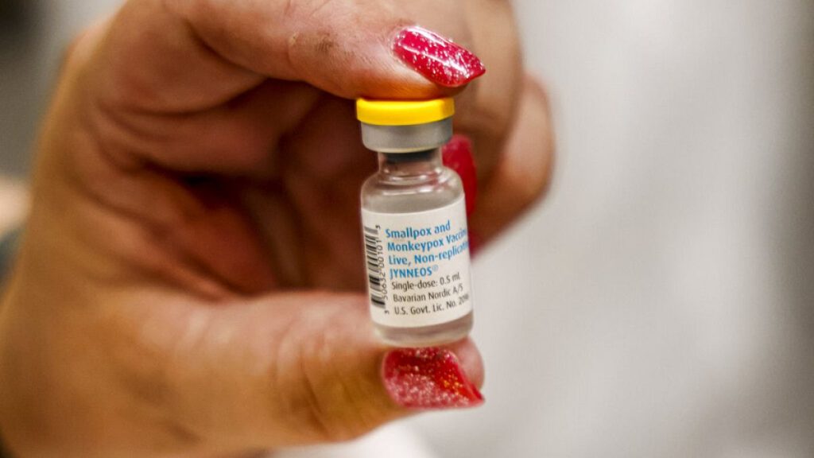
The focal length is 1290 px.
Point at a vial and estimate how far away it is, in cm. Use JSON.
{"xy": [415, 226], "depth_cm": 18.6}
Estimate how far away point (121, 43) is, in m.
0.223
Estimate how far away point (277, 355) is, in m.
0.221
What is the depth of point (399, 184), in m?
0.194
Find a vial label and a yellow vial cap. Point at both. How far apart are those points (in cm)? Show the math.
Vial label: pixel (418, 266), depth ≈ 18.8 cm
Yellow vial cap: pixel (404, 110), depth ≈ 18.3 cm
Difference across the image ≈ 2.2 cm
Depth difference = 18.8 - 18.3 = 0.5 cm
Distance = √(difference across the image² + depth difference²) = √(2.2² + 0.5²) = 2.3 cm
